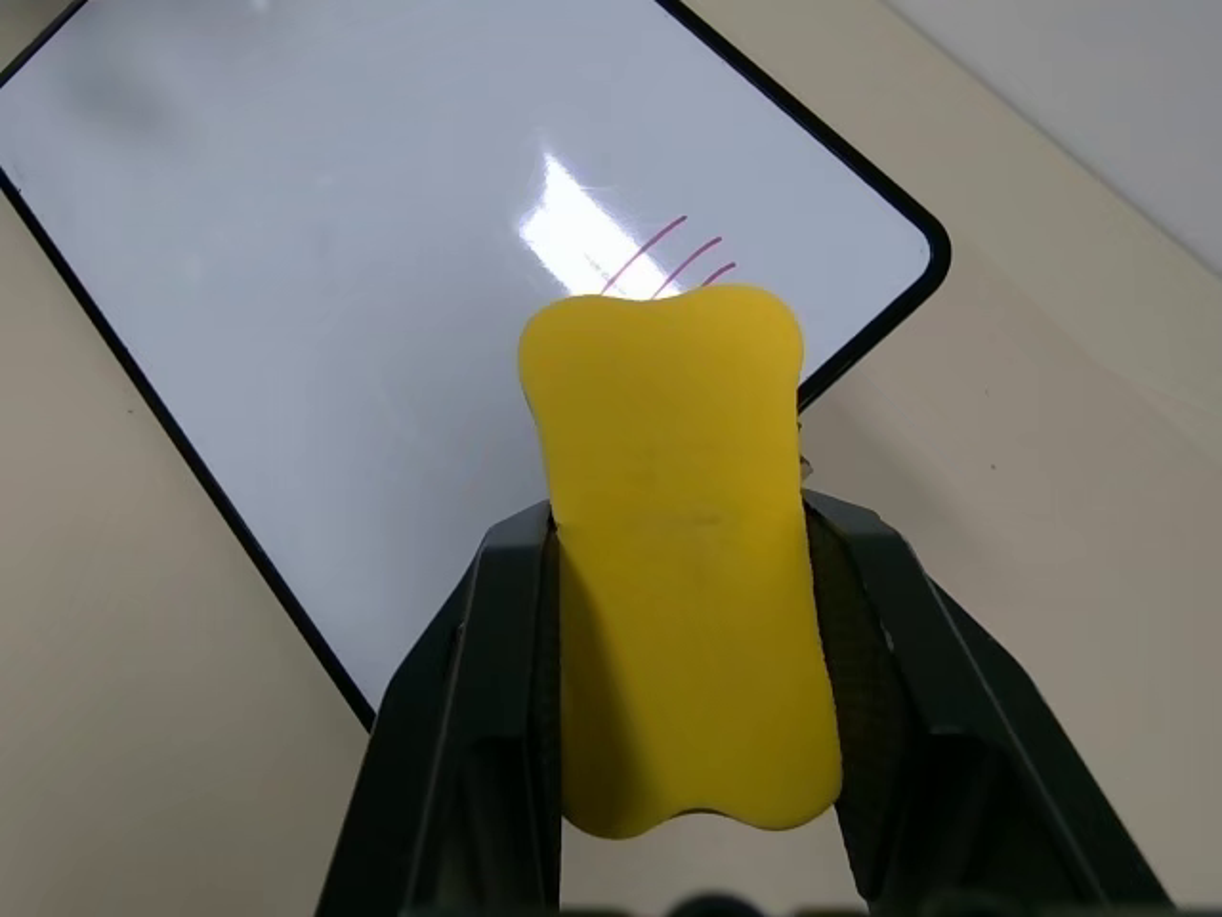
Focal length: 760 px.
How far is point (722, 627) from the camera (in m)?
0.085
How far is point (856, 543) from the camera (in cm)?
8.1
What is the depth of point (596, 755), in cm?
8.4
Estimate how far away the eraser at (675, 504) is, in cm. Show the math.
Actual span ~ 6.1 cm
Endpoints: (655, 300), (705, 811)
Span in the image = sqrt((705 - 655)**2 + (811 - 300)**2) = 513 px
Distance = focal length * actual span / span in the image = 760 * 6.1 / 513 = 9.0 cm
